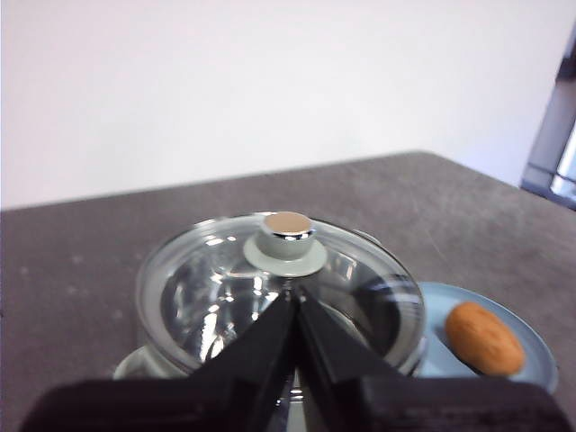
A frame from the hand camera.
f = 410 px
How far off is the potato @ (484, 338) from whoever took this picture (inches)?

17.4 in.

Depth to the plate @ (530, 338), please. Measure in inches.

19.5 in.

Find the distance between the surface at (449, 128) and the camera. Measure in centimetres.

126.9 cm.

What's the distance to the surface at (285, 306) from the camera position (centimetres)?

11.2 cm.

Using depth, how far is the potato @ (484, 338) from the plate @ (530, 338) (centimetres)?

9.7 cm.

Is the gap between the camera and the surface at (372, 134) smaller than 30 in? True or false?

False.

